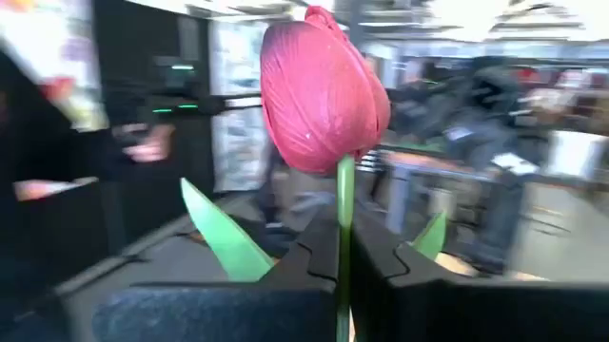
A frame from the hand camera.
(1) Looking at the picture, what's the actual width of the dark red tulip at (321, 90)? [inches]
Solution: To grasp the dark red tulip at (321, 90), the gripper must open about 1.3in.
